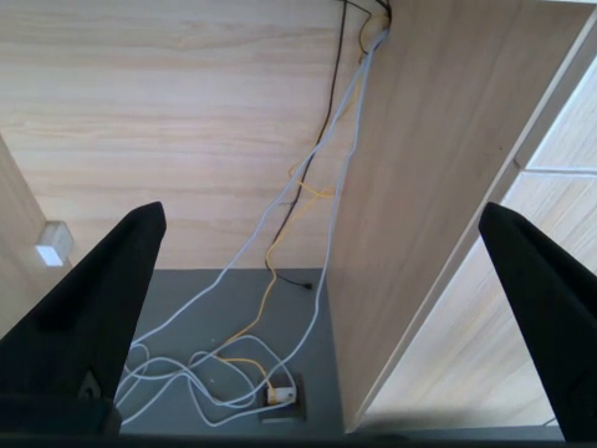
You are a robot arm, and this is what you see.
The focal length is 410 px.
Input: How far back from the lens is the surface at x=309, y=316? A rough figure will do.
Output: around 43 in
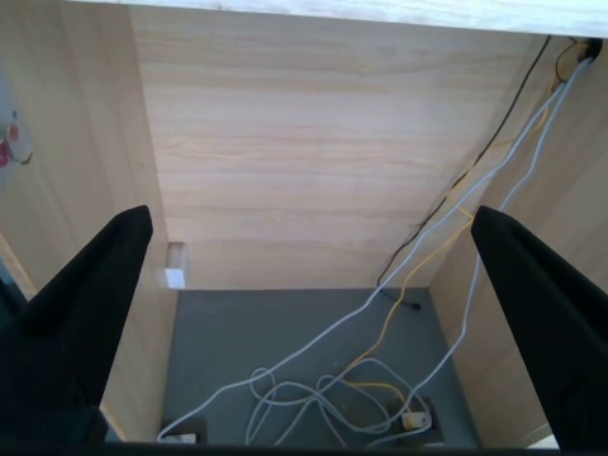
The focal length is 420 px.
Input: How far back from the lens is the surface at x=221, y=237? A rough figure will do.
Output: around 38 in
